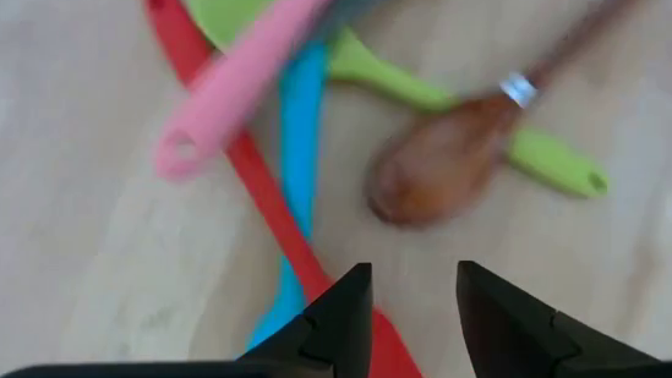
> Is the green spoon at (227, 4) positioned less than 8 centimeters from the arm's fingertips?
nope
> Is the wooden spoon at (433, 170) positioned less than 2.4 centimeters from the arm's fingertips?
nope
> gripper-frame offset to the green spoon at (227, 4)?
left: 6.8 centimeters, up: 7.7 centimeters, forward: 7.5 centimeters
